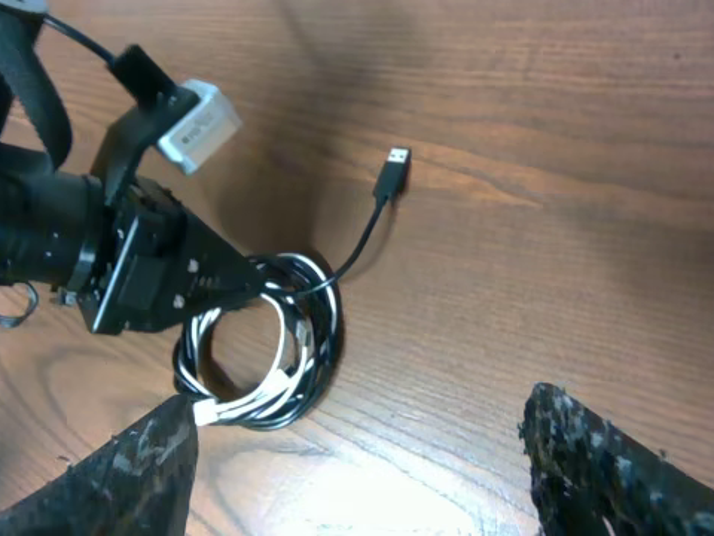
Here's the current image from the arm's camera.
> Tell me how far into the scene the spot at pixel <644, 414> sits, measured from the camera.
That's 242 mm.
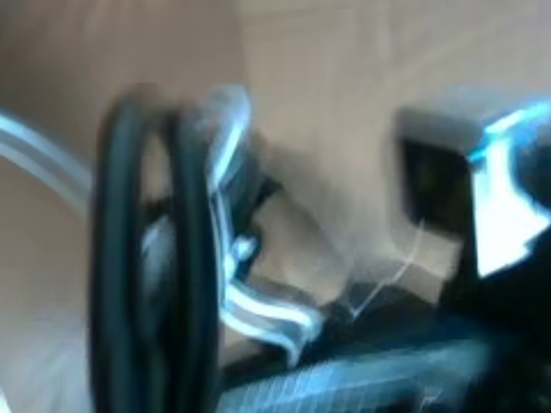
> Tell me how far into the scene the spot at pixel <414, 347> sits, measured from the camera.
That's 218 mm.
